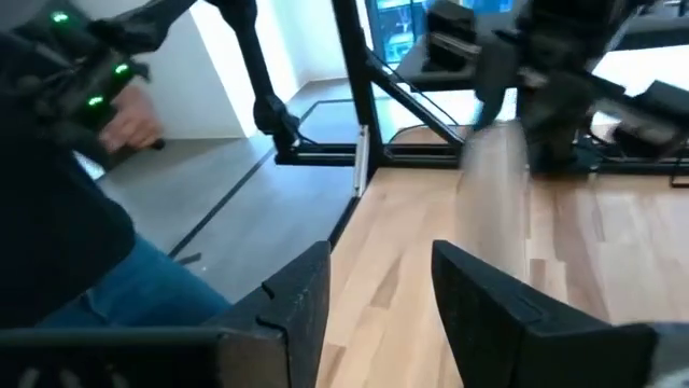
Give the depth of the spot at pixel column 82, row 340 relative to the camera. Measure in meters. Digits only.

0.035

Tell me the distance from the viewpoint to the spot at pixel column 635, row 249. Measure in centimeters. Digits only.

48.8

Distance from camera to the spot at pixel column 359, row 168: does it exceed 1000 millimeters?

No.

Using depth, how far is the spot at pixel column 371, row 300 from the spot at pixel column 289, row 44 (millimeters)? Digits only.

3833

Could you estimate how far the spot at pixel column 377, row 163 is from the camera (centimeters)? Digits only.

79.5

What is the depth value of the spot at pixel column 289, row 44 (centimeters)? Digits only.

382.4

